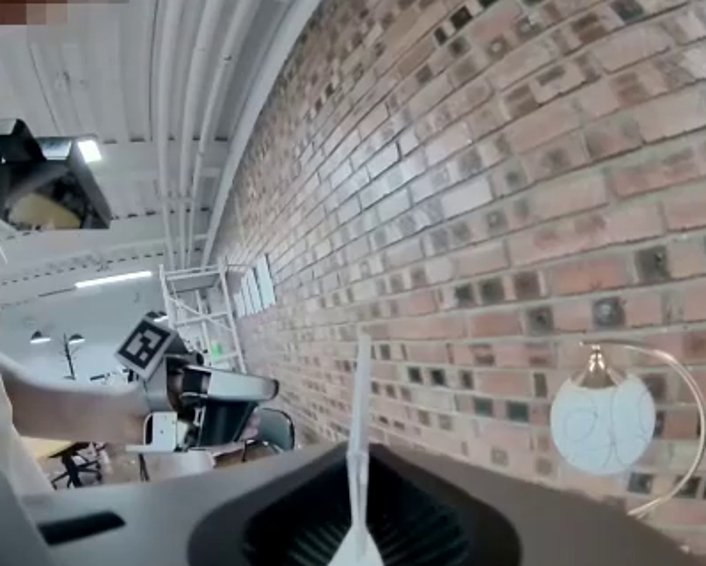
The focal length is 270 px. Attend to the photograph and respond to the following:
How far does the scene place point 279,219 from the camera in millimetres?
1247

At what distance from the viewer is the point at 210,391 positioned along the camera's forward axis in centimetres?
26.3

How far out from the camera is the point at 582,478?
32.0 cm

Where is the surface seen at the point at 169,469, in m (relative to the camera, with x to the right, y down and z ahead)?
(-1.985, 1.946, 2.146)

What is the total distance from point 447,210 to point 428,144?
0.154m

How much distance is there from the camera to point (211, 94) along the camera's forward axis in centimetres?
121.5

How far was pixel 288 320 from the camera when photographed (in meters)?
1.336

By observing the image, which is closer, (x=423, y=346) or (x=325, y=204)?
(x=423, y=346)

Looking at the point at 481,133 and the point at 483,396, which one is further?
the point at 483,396

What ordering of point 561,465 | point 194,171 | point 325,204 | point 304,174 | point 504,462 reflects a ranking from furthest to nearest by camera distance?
point 194,171, point 304,174, point 325,204, point 504,462, point 561,465

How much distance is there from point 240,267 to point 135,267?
2.489 m

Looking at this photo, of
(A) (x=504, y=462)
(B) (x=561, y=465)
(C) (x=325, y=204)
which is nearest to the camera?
(B) (x=561, y=465)

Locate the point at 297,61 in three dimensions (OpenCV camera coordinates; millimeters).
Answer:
(-236, -928, 942)

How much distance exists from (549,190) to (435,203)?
230mm

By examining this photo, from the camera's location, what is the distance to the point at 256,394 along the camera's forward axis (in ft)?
0.921

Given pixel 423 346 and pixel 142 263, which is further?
pixel 142 263

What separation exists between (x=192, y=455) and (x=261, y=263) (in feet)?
8.047

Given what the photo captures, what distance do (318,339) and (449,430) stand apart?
0.651 meters

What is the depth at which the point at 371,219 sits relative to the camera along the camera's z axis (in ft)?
2.353

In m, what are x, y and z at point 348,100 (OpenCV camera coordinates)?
(-0.016, -0.547, 0.723)

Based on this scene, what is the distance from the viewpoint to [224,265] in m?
2.597

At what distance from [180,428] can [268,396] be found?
106 mm

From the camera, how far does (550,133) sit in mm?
338
